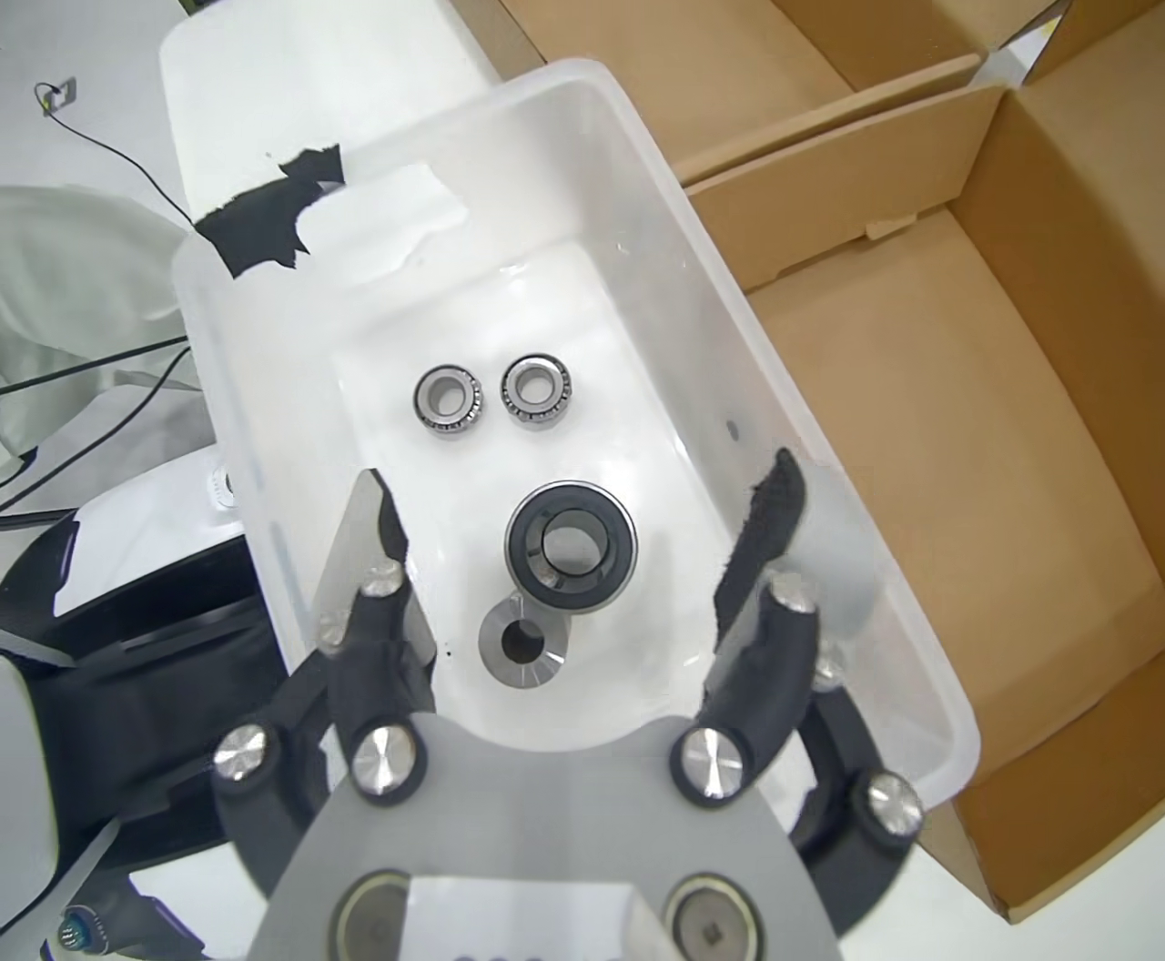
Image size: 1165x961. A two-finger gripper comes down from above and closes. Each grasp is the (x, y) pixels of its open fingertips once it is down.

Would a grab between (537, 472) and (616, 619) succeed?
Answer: Yes

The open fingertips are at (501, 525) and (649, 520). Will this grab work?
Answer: Yes

